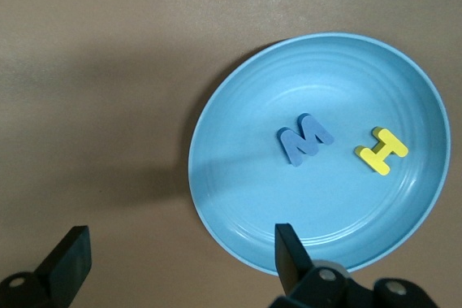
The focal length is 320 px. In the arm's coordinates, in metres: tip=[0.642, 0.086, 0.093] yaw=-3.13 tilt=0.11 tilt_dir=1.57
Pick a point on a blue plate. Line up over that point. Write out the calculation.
Blue plate: at (243, 186)
Going straight down, the gripper lands at: (188, 173)
Error right in the picture ≈ 0.044 m
Error up in the picture ≈ -0.023 m
Picture right, in the arm's axes = (cos(yaw), sin(yaw)) = (cos(-3.13), sin(-3.13)) = (-1.000, -0.012)
Picture up, in the arm's axes = (-sin(yaw), cos(yaw)) = (0.012, -1.000)
Move = error right · picture right + error up · picture up = 0.044 · (-1.000, -0.012) + (-0.023) · (0.012, -1.000) = (-0.044, 0.022) m
New position = tip + move = (0.642, 0.086) + (-0.044, 0.022) = (0.598, 0.108) m
Distance to move = √((-0.044)² + 0.022²) = 0.049 m
Lined up before moving (within 0.02 m)? 0.049 ≥ 0.02, so no
